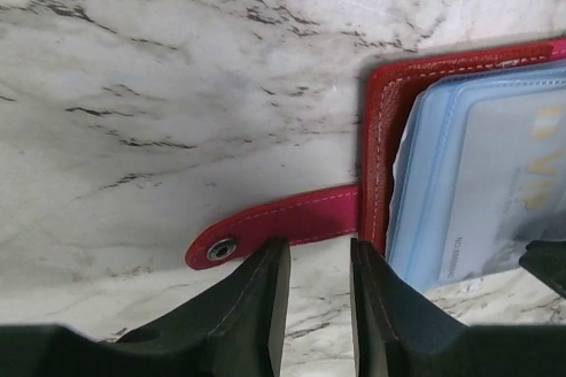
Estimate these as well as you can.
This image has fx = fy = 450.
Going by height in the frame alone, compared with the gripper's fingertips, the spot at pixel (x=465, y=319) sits lower.
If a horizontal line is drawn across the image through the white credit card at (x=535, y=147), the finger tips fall below it.
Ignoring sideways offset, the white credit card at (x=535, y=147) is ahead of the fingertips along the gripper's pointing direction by 24 mm.
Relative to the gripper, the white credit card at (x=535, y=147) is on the right.
